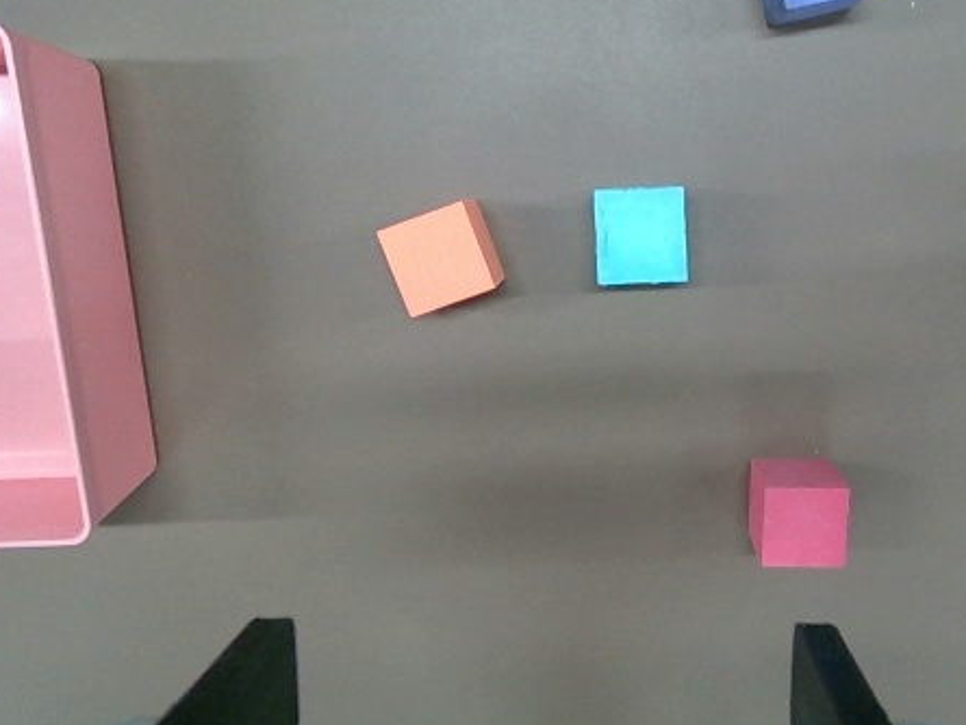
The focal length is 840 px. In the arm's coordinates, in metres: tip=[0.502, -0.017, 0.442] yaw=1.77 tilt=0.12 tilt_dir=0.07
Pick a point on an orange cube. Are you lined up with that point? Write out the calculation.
Orange cube: pixel (443, 259)
Going straight down, the gripper lands at: (596, 279)
Error right in the picture ≈ -0.097 m
Error up in the picture ≈ 0.025 m
Picture right, in the arm's axes = (cos(yaw), sin(yaw)) = (cos(1.77), sin(1.77)) = (-0.198, 0.980)
Picture up, in the arm's axes = (-sin(yaw), cos(yaw)) = (-0.980, -0.198)
Move = error right × picture right + error up × picture up = -0.097 × (-0.198, 0.980) + 0.025 × (-0.980, -0.198) = (-0.005, -0.100) m
New position = tip + move = (0.502, -0.017) + (-0.005, -0.100) = (0.497, -0.117) m
Distance to move = √((-0.005)² + (-0.100)²) = 0.100 m
Lined up (within 0.02 m)? 0.100 ≥ 0.02, so no
